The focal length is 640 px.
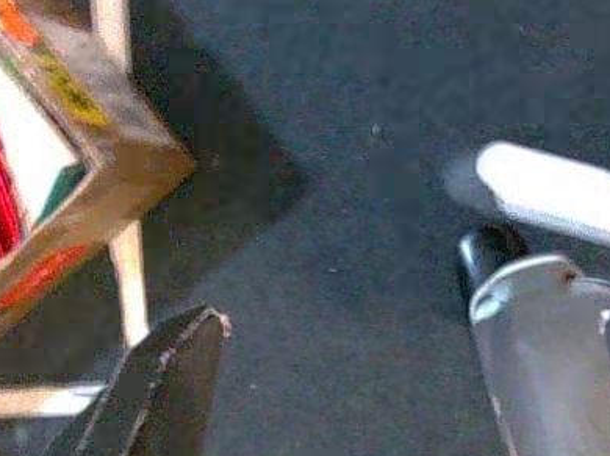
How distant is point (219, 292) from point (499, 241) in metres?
0.293

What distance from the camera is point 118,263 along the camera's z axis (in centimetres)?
70.7

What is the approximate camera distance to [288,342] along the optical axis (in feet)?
2.184

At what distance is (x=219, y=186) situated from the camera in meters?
0.673

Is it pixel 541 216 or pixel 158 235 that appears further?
pixel 158 235

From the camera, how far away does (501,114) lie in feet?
1.966

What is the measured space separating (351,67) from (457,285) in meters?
0.240

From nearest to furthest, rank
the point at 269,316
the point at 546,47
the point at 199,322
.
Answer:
1. the point at 199,322
2. the point at 546,47
3. the point at 269,316

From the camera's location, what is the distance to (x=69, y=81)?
0.563 metres

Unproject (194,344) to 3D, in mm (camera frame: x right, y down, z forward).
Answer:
(-16, 17, 95)

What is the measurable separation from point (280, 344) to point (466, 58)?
0.343 meters

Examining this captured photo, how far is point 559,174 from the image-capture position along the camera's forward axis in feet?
1.783

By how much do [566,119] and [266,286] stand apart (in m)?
0.342

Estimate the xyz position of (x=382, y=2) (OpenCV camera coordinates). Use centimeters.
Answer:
(7.6, -22.0, 62.0)

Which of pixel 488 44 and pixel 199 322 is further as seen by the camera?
pixel 488 44

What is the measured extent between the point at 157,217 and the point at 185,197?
0.127ft

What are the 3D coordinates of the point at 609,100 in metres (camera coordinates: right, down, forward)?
(0.286, -0.121, 0.575)

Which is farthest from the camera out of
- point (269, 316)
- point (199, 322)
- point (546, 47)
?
point (269, 316)

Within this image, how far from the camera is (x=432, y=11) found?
0.609 m

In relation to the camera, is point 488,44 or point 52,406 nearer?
point 488,44

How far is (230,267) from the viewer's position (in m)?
0.676

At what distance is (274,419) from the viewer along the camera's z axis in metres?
0.675

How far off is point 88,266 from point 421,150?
378 millimetres
